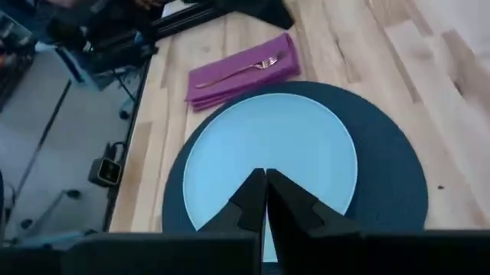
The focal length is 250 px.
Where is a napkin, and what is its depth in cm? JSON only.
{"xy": [207, 96], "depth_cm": 50.8}
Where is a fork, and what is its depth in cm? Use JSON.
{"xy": [266, 63], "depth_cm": 49.1}
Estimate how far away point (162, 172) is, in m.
0.465
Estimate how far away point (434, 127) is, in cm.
33.0
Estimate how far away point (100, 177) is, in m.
0.451
